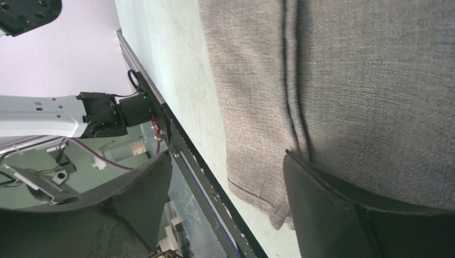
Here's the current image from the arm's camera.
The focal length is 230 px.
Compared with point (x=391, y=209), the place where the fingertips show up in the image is higher.
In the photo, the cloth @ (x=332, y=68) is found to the right of the gripper.
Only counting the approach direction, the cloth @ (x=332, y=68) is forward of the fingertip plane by 7 mm.
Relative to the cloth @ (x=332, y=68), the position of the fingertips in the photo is lower.
